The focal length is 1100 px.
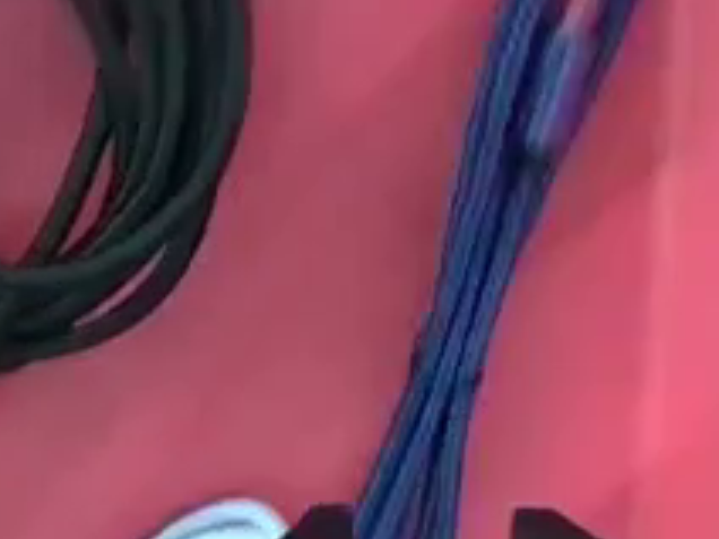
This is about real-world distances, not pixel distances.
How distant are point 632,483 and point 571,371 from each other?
1.06 inches

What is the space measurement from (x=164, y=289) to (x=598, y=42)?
7.9 cm

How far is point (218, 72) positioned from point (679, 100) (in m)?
0.078

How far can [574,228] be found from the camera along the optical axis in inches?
7.59

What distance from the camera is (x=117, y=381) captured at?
0.198 metres

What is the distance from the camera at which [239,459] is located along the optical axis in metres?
0.205

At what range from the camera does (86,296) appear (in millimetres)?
170

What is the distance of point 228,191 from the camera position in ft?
0.619

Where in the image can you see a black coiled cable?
[5,66]

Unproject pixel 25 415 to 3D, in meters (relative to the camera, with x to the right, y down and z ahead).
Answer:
(-0.062, 0.027, 0.199)

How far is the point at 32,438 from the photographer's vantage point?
0.201 m

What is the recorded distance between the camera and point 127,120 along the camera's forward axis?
0.166 m

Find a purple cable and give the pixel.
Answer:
(496, 252)

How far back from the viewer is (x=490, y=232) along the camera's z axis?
18.5 centimetres

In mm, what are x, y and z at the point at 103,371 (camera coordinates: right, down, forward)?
(-47, 19, 198)
